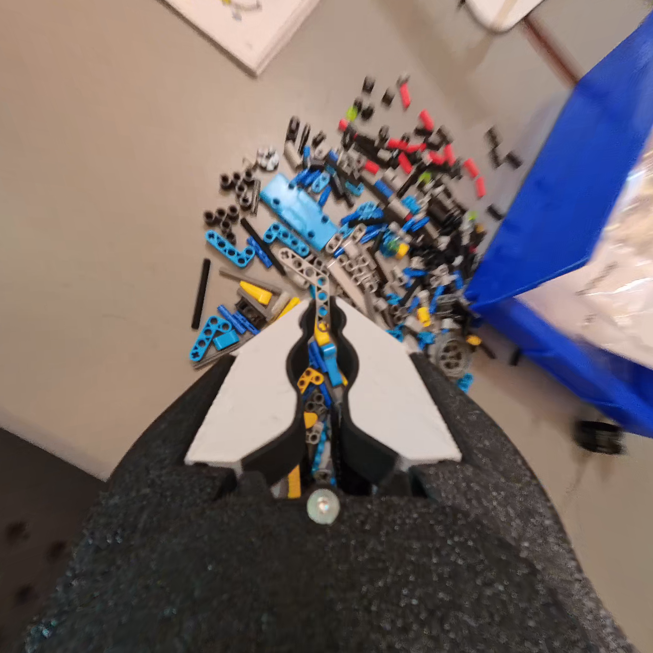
the spot at x=221, y=241 or the spot at x=555, y=444 farther away:
spot at x=555, y=444
Euclidean the spot at x=635, y=379–the spot at x=331, y=348 (metres):
0.30
range offset the spot at x=635, y=379 behind the spot at x=284, y=337 (metres):
0.16
the spot at x=648, y=359 depth estimate (metres):
0.20
camera-to-spot at x=331, y=348 distance (metres):
0.19
camera range to the spot at x=359, y=44 (metres):
0.22
